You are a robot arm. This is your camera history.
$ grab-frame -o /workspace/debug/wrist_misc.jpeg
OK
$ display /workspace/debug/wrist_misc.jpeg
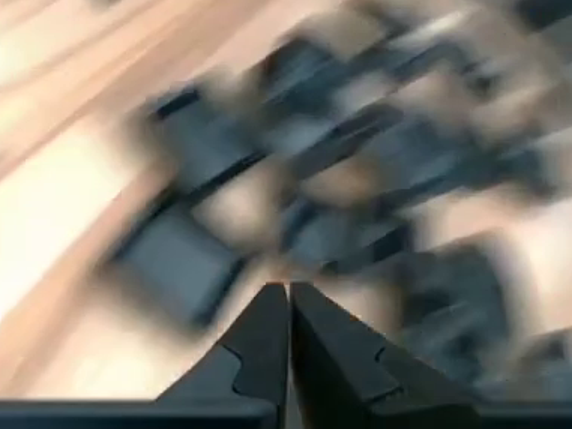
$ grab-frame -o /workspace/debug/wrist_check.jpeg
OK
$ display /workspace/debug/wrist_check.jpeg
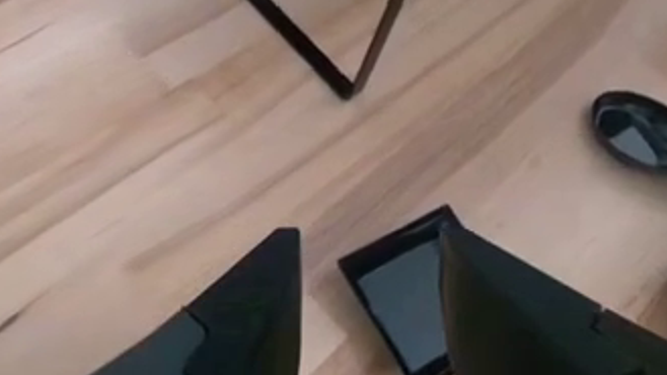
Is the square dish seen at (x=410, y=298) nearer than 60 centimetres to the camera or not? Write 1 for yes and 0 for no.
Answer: 1
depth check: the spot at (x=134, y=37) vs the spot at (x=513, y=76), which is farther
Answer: The spot at (x=513, y=76)
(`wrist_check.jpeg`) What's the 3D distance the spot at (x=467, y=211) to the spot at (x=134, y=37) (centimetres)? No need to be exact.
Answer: About 18 centimetres
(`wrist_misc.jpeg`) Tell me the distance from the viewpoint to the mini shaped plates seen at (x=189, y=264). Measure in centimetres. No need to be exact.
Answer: About 25 centimetres
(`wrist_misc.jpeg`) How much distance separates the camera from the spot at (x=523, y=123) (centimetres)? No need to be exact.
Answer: About 54 centimetres
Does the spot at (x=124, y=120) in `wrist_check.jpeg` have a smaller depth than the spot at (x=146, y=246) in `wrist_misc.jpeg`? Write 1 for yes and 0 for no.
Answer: 0
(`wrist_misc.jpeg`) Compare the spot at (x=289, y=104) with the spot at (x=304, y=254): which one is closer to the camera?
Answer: The spot at (x=304, y=254)
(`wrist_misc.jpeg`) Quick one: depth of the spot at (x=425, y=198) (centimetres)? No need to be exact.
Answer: About 36 centimetres
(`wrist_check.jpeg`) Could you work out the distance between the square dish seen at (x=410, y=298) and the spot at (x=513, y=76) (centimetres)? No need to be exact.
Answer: About 16 centimetres
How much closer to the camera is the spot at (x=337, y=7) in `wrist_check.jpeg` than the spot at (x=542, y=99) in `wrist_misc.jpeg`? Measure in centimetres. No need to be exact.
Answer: 24 centimetres
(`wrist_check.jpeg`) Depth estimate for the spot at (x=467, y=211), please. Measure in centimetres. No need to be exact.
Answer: About 32 centimetres
